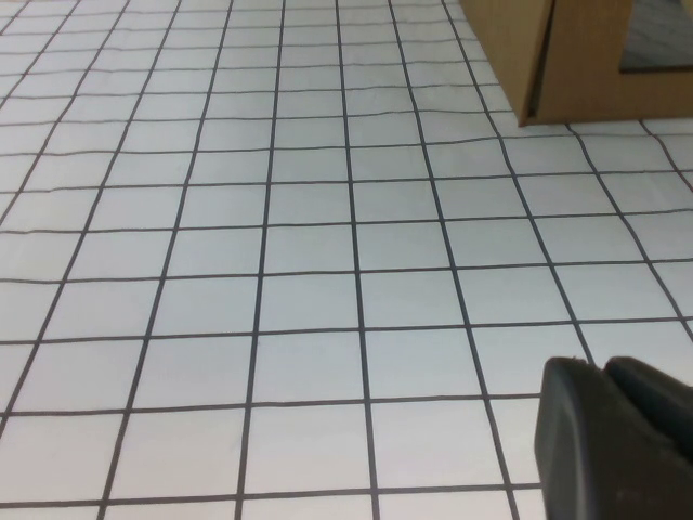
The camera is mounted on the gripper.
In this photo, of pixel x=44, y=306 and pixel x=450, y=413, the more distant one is pixel x=44, y=306.
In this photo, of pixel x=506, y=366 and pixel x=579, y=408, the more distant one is pixel x=506, y=366.
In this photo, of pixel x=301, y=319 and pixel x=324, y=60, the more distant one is pixel x=324, y=60.
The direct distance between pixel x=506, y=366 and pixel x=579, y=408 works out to 0.18 meters.
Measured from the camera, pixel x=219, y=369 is 0.28 meters away.
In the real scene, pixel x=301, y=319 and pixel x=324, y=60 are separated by 0.26 meters, point to point.
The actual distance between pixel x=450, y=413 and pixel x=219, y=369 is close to 0.10 meters.
